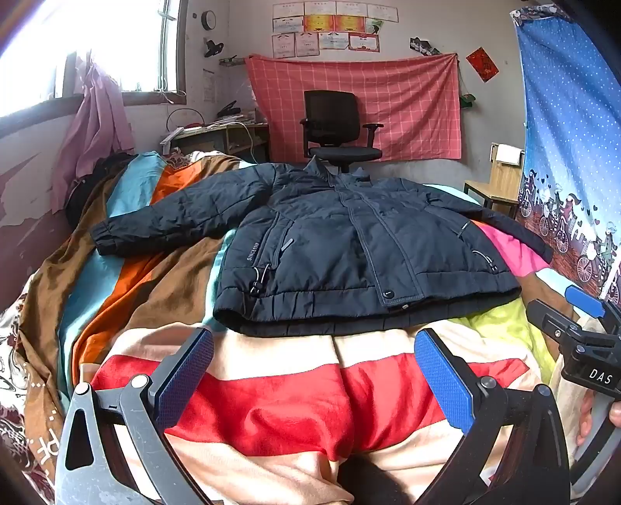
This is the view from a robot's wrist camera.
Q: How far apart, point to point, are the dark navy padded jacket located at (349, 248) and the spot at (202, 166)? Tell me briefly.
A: ~64.7cm
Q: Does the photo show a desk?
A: Yes.
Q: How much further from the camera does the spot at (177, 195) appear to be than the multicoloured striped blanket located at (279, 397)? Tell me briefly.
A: Roughly 31.0cm farther from the camera.
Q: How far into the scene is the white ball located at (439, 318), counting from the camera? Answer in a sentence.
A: I can't answer that: there isn't a white ball in the photo.
